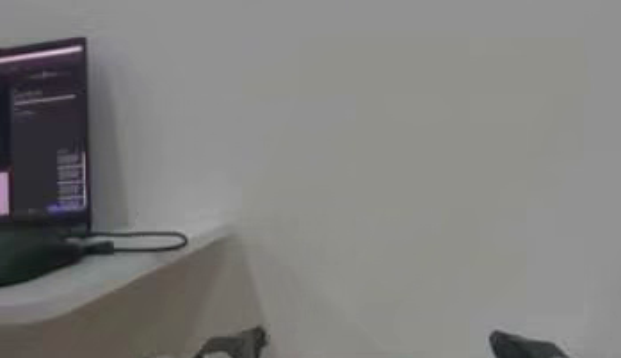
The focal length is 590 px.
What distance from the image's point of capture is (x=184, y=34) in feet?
2.542

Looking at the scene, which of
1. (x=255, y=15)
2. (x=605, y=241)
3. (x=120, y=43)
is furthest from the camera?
(x=120, y=43)

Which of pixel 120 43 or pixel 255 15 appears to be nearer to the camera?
pixel 255 15

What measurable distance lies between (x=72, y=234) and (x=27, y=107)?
8.45 inches

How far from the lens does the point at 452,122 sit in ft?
2.234

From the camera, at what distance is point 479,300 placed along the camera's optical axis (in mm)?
685

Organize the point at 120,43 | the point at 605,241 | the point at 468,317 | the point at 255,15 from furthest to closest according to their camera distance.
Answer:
the point at 120,43 → the point at 255,15 → the point at 468,317 → the point at 605,241

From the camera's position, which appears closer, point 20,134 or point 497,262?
point 497,262

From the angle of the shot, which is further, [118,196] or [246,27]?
[118,196]

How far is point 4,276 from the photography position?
0.516 metres

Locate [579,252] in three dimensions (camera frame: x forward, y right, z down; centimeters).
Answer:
(64.8, 31.0, 8.4)

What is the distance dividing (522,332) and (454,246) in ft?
0.423

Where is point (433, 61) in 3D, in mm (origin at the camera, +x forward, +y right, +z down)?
(684, 146, -138)

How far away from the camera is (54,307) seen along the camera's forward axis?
465 mm

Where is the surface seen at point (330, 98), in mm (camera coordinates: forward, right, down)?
(722, 26, -97)

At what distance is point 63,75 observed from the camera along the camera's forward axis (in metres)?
0.795

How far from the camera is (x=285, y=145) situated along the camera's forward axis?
2.437ft

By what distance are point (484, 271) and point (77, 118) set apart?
552 mm

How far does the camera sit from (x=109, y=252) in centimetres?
61.8

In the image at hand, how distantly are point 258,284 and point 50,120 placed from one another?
0.347 metres

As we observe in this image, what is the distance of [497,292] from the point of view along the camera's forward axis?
678 millimetres

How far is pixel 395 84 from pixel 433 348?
0.324 meters

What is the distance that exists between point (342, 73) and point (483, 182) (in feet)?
0.701
